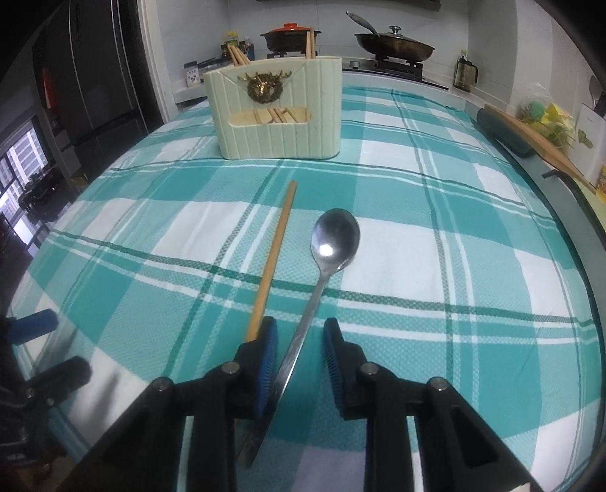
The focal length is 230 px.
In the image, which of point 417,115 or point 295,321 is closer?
point 295,321

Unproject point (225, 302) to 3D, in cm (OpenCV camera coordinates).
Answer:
(-4.9, 2.7, 14.9)

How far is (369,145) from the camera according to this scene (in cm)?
28.4

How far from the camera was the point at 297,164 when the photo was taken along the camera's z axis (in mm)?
253

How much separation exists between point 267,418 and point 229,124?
0.939 feet

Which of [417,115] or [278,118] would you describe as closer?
[278,118]

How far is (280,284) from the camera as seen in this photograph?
155 mm

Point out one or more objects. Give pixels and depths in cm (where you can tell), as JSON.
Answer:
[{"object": "metal spoon", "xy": [335, 238], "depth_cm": 15.6}, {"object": "cream utensil holder", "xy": [277, 114], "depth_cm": 21.8}, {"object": "wooden chopstick", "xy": [277, 246], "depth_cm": 17.4}, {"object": "dark fridge", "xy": [95, 76]}]

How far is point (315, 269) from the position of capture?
0.16 meters

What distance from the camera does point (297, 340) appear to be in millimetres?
130

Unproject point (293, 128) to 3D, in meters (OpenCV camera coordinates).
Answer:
(-0.006, -0.149, 0.230)

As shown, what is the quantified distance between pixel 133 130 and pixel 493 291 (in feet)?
3.94

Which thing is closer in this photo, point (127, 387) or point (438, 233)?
point (127, 387)

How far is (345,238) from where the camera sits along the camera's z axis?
0.505ft

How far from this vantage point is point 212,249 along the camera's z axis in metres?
0.18

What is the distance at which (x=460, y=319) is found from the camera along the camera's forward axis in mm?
128

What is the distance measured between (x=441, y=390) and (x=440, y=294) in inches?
3.77

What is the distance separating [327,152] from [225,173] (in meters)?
0.12
